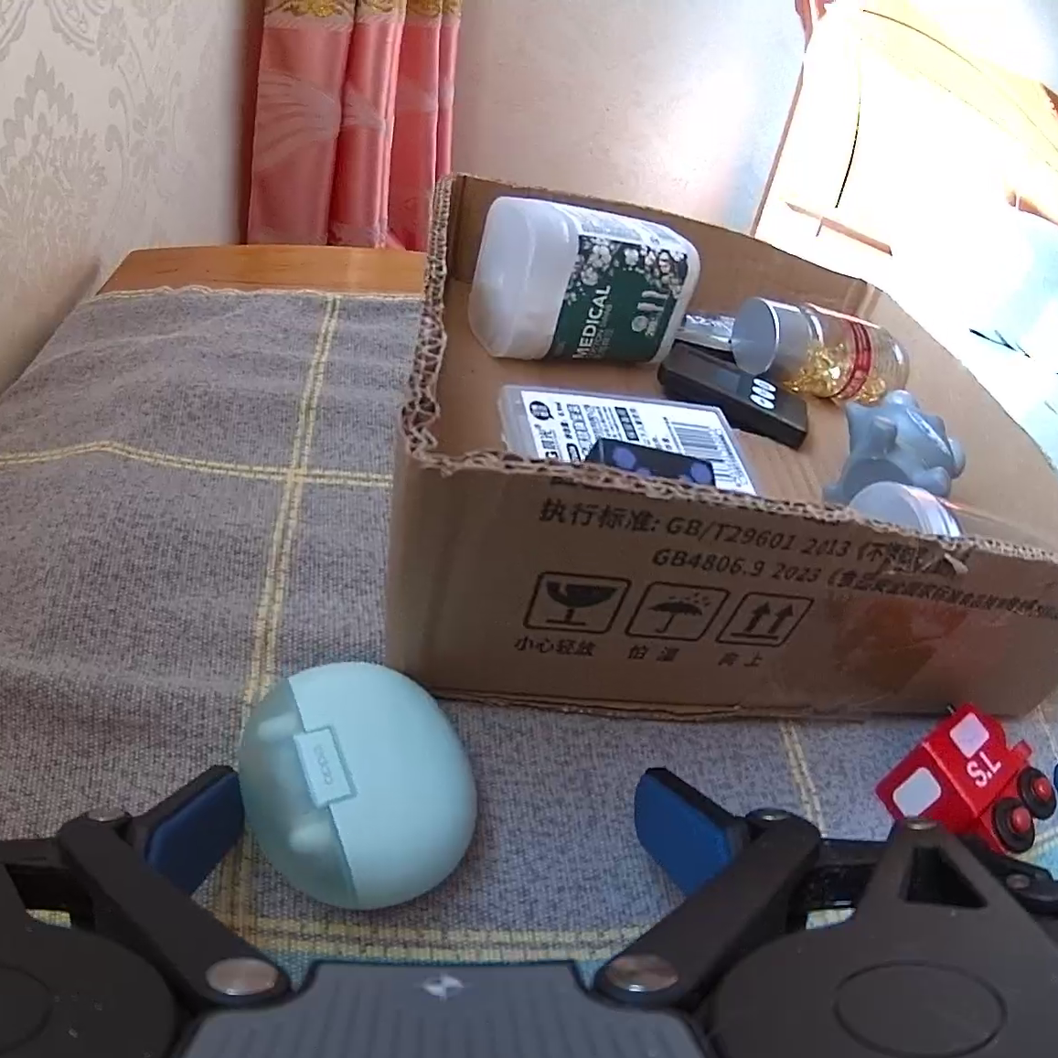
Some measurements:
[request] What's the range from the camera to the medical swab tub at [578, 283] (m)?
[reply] The camera is 0.235 m from the medical swab tub at [578, 283].
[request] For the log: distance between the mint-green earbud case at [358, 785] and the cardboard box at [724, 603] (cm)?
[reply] About 8.9 cm apart.
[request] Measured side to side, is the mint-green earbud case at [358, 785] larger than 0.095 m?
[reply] No
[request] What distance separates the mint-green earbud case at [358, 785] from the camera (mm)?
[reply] 129 mm from the camera.
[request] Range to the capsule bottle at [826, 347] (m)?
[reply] Around 0.267 m.
